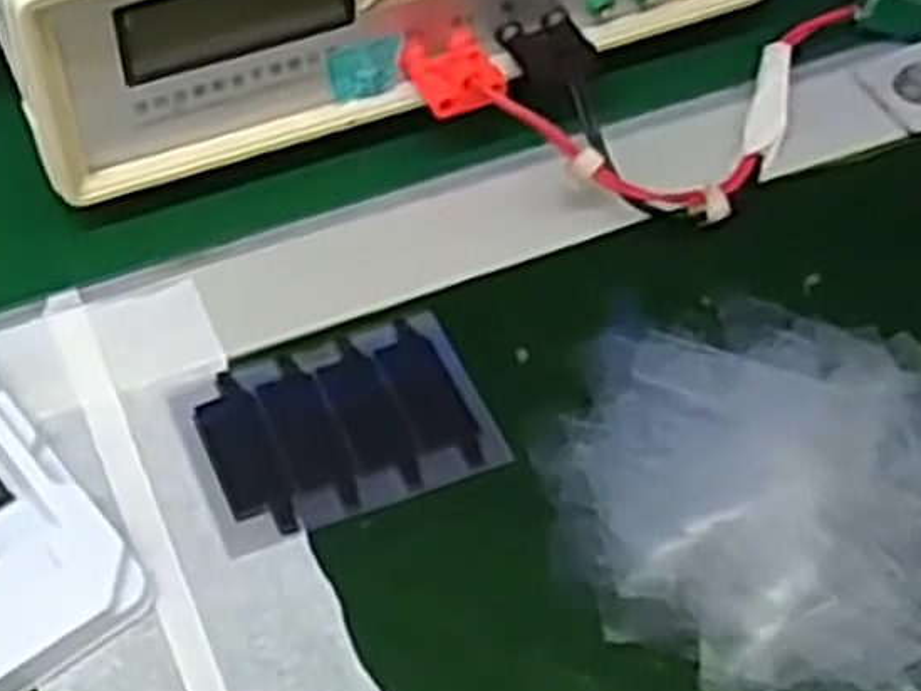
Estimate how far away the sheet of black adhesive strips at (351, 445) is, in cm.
42.6
